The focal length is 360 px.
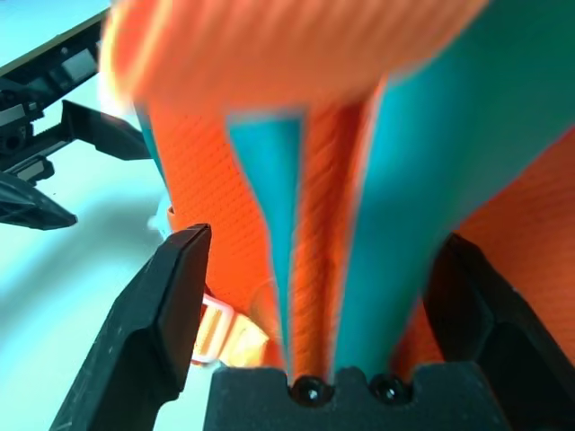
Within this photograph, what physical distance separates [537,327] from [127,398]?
0.277 ft

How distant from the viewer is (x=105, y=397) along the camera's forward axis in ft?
0.202

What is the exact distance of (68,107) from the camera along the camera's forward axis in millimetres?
242

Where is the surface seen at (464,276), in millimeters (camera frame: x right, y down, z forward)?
(46, 16, 89)

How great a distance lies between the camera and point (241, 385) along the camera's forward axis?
60mm

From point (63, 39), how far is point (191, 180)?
7.24 inches

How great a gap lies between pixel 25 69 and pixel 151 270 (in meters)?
0.225

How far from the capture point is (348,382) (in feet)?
0.199

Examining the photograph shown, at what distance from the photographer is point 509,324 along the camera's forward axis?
2.93 inches

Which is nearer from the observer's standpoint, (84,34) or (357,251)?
(357,251)

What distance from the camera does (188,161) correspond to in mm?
152

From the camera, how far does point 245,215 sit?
15.2 centimetres

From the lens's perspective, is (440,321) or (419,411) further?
(440,321)

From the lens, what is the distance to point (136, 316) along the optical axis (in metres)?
0.076

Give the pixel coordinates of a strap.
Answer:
(333, 224)

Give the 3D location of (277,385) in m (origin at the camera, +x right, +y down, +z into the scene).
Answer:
(-0.001, 0.029, 0.060)

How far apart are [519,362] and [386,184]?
4.6 centimetres

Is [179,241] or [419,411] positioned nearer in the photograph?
[419,411]
